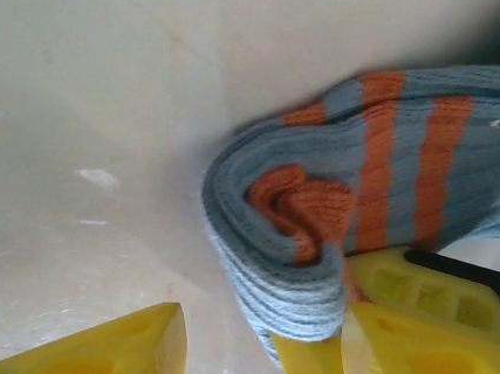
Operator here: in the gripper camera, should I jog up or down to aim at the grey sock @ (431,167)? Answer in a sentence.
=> Nudge it up.
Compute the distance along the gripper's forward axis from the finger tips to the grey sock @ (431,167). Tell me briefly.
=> Roughly 0.042 m.
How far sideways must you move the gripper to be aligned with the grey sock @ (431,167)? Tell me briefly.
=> Should be 0.046 m right.
